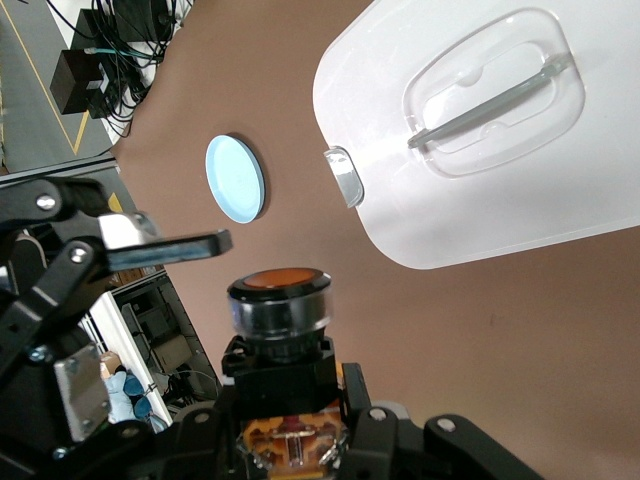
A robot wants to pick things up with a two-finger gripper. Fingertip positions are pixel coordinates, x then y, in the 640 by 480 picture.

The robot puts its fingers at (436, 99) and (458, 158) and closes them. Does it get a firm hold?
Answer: Yes

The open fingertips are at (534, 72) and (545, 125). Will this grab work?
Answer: No

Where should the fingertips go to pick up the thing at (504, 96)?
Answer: [[438, 112], [460, 141]]

